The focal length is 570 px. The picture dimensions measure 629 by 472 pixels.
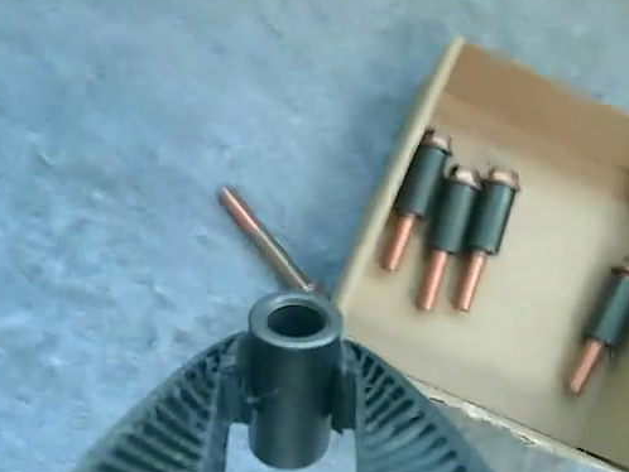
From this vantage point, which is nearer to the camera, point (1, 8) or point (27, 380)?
point (27, 380)

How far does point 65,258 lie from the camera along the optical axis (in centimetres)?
27.6

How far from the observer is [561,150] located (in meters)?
0.303

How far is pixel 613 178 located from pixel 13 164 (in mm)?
306

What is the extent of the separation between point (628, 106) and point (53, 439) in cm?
33.8

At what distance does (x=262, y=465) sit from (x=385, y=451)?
0.643 feet

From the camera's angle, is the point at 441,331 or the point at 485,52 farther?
the point at 441,331

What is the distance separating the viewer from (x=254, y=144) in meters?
0.293

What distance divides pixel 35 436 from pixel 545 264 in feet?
0.851

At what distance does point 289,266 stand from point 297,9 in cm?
13.9

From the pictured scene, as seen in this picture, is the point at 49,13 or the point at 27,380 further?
the point at 49,13

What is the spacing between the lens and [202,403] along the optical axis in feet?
0.338

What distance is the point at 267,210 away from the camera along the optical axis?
0.945ft

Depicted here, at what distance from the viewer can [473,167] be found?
0.978 feet

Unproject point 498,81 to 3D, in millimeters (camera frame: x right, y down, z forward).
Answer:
(89, -74, 275)

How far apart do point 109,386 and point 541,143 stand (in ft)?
0.820

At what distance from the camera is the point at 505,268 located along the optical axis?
0.291 metres

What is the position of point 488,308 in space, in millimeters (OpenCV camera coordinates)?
(88, 37, 287)

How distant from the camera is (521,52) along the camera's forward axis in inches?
12.30

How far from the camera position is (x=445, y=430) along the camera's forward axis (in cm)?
9.5

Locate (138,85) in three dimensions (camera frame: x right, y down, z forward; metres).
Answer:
(-0.089, -0.077, 0.293)
